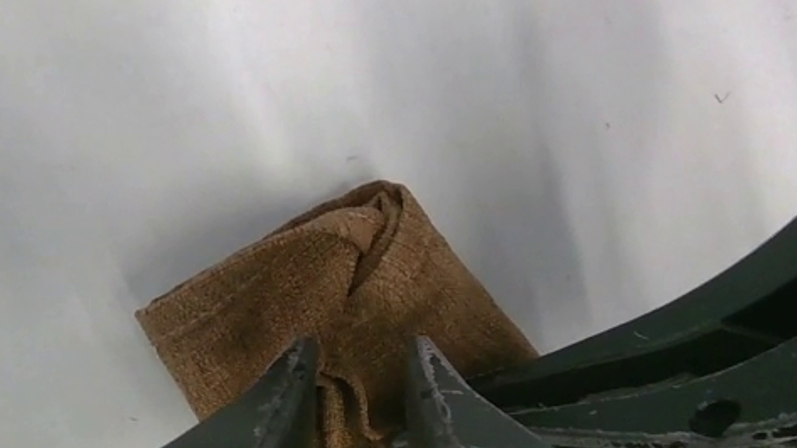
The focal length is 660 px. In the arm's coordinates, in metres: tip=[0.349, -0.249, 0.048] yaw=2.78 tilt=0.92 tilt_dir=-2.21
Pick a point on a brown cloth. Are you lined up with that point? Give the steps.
Brown cloth: pixel (358, 277)
Going straight down, the gripper lands at: (331, 343)
Error right in the picture ≈ 0.006 m
Error up in the picture ≈ 0.017 m
Picture right, in the arm's axes = (cos(yaw), sin(yaw)) = (cos(2.78), sin(2.78)) = (-0.935, 0.354)
Picture up, in the arm's axes = (-sin(yaw), cos(yaw)) = (-0.354, -0.935)
Move = error right × picture right + error up × picture up = 0.006 × (-0.935, 0.354) + 0.017 × (-0.354, -0.935) = (-0.012, -0.014) m
Goal = tip + move = (0.349, -0.249) + (-0.012, -0.014) = (0.337, -0.263) m
Distance to move = √((-0.012)² + (-0.014)²) = 0.018 m
Lined up (within 0.02 m)? 0.018 < 0.02, so yes
